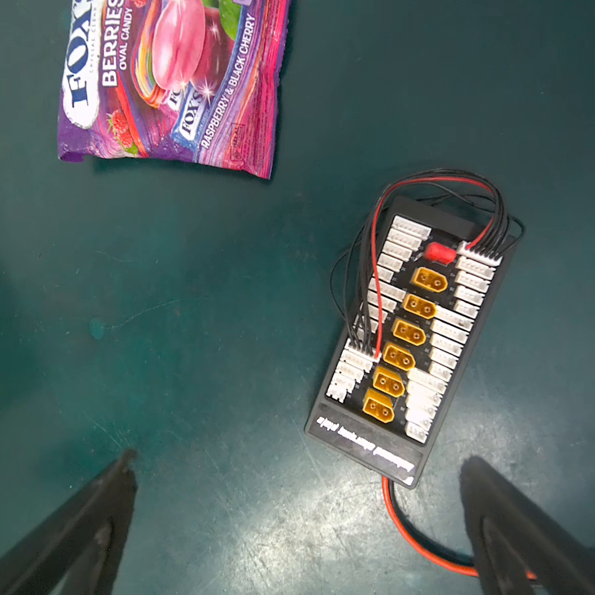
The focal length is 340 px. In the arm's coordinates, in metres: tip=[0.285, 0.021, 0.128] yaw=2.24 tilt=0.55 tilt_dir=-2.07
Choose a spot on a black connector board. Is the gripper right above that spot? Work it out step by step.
Black connector board: at (382, 405)
Going straight down, the gripper lands at: (334, 388)
Gap right in the picture ≈ 0.026 m
Gap up in the picture ≈ -0.007 m
Picture right, in the arm's axes = (cos(yaw), sin(yaw)) = (cos(2.24), sin(2.24)) = (-0.620, 0.784)
Picture up, in the arm's axes = (-sin(yaw), cos(yaw)) = (-0.784, -0.620)
Move = gap right * picture right + gap up * picture up = 0.026 * (-0.620, 0.784) + (-0.007) * (-0.784, -0.620) = (-0.011, 0.025) m
New position = tip + move = (0.285, 0.021) + (-0.011, 0.025) = (0.274, 0.046) m
Distance to move = sqrt((-0.011)^2 + 0.025^2) = 0.027 m
Lined up (within 0.02 m)? 0.027 >= 0.02, so no
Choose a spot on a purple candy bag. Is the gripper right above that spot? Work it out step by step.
Purple candy bag: at (170, 67)
Going straight down, the gripper lands at: (334, 388)
Gap right in the picture ≈ -0.094 m
Gap up in the picture ≈ 0.178 m
Picture right, in the arm's axes = (cos(yaw), sin(yaw)) = (cos(2.24), sin(2.24)) = (-0.620, 0.784)
Picture up, in the arm's axes = (-sin(yaw), cos(yaw)) = (-0.784, -0.620)
Move = gap right * picture right + gap up * picture up = -0.094 * (-0.620, 0.784) + 0.178 * (-0.784, -0.620) = (-0.081, -0.184) m
New position = tip + move = (0.285, 0.021) + (-0.081, -0.184) = (0.204, -0.163) m
Distance to move = sqrt((-0.081)^2 + (-0.184)^2) = 0.201 m
Lined up (within 0.02 m)? 0.201 >= 0.02, so no
